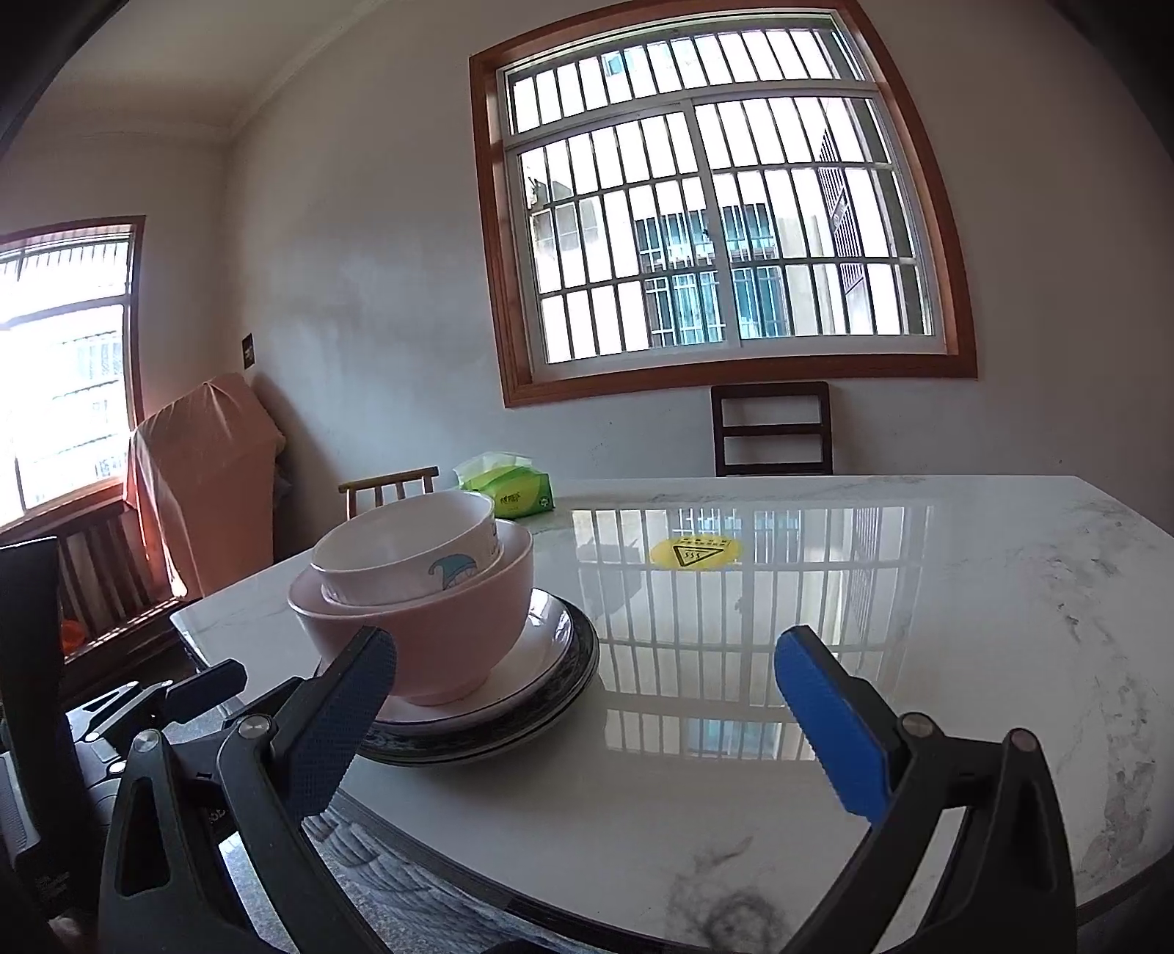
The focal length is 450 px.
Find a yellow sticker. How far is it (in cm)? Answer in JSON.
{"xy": [694, 553], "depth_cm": 45.8}
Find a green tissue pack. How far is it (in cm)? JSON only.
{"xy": [507, 487], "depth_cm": 65.9}
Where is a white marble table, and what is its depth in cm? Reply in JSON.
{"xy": [954, 622], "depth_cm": 24.0}
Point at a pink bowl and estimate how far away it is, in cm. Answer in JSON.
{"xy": [441, 622], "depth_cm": 18.7}
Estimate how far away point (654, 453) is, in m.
1.35
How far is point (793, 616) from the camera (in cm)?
31.0
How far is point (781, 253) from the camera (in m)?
1.21
